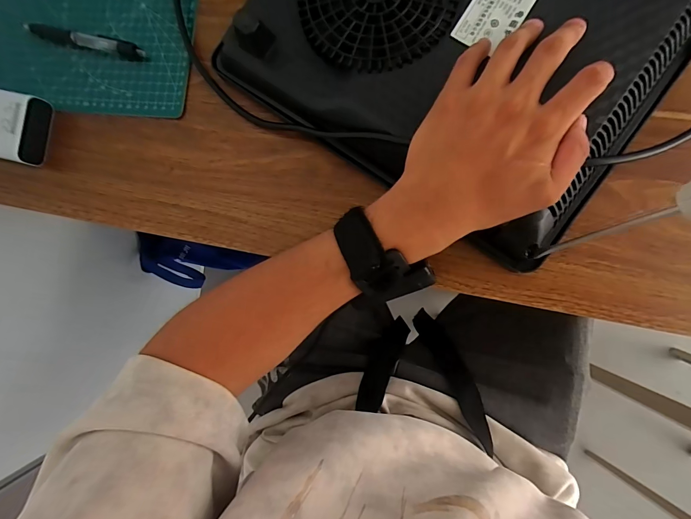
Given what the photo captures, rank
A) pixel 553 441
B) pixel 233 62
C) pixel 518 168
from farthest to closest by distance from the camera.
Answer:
pixel 553 441, pixel 233 62, pixel 518 168

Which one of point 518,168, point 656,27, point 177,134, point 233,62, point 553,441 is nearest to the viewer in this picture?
point 518,168

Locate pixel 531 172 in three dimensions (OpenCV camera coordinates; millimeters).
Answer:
(114, -53, 204)

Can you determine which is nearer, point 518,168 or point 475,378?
point 518,168

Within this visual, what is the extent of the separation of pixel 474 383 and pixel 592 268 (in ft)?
0.658

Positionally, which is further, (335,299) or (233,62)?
(233,62)

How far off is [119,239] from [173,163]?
1.787ft

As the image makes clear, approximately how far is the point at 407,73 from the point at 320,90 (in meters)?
0.070

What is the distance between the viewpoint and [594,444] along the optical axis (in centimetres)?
97.3

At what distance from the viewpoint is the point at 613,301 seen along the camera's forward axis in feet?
0.898

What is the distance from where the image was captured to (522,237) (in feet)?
0.838

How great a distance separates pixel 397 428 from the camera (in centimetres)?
29.6

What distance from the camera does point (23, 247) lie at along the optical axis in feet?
1.585

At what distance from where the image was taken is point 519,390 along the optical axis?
1.316 ft

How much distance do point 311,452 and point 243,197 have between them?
22.6 cm

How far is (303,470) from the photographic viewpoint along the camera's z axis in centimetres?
22.9

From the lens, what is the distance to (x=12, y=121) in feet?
1.071

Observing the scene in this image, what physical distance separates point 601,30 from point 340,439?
361 mm

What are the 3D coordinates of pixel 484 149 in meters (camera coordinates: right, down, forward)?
(0.087, -0.069, 0.209)

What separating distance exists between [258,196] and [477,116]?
20.0 centimetres

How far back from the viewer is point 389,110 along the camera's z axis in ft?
0.840

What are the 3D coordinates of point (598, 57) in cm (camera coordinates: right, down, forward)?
(18.0, -14.4, 23.8)

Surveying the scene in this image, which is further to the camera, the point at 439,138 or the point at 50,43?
the point at 50,43
